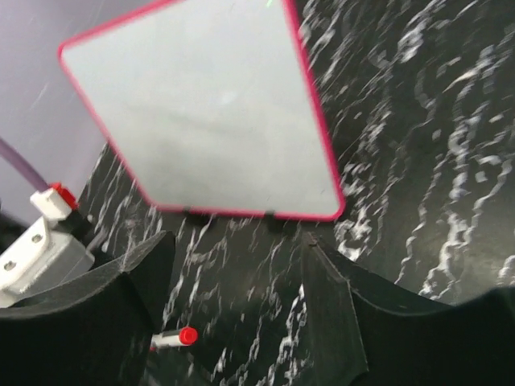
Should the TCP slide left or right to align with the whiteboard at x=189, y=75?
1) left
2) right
1
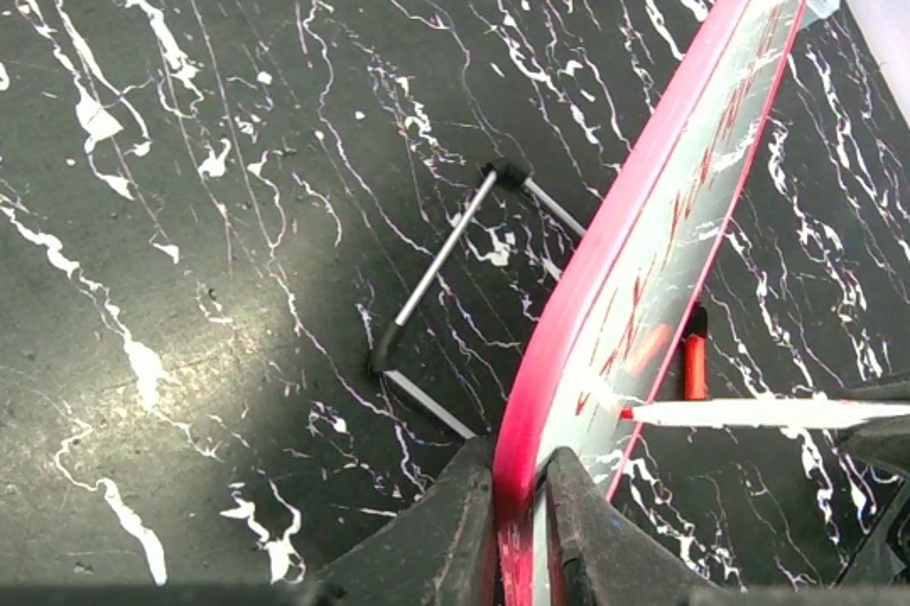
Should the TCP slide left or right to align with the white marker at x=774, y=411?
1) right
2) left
1
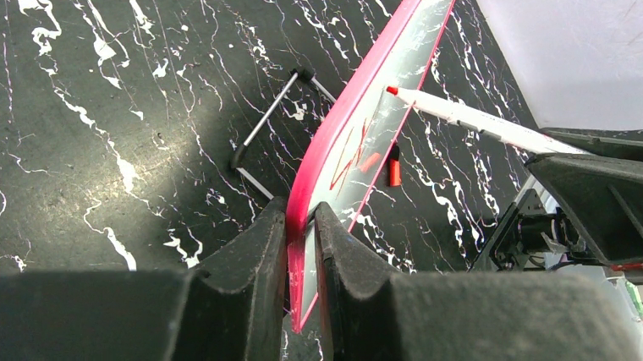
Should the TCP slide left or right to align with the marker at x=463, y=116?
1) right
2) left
1
